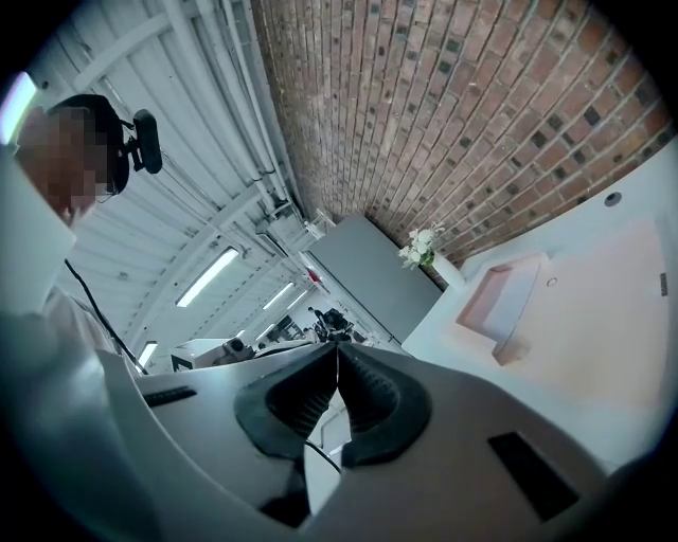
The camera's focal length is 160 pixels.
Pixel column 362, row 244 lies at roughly 44.1 inches from the camera.
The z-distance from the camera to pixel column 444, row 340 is 18.1 inches.
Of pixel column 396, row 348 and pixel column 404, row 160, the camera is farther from pixel column 396, row 348.
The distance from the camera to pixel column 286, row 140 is 49.7 inches.
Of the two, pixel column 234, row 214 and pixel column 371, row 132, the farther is pixel column 234, row 214.
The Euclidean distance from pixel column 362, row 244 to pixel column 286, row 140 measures 49.8 inches.
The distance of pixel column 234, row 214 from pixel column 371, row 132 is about 74.7 inches.
